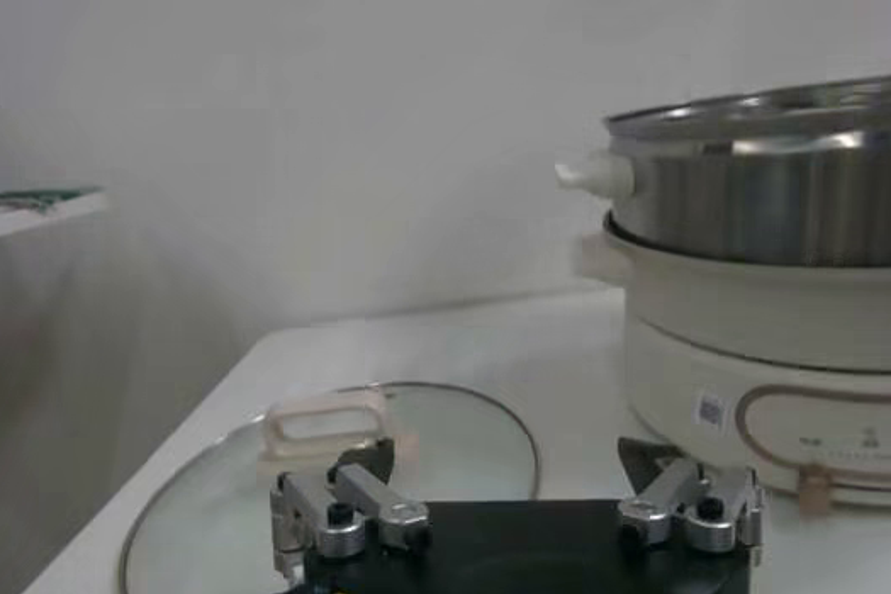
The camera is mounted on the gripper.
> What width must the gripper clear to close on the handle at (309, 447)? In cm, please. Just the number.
4.4
